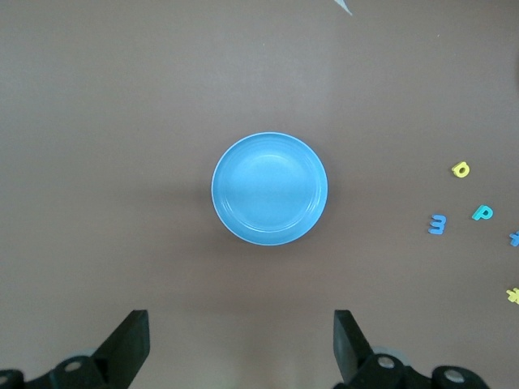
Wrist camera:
- Tell me how wide the blue plate is.
- The breadth of the blue plate is about 20 centimetres.
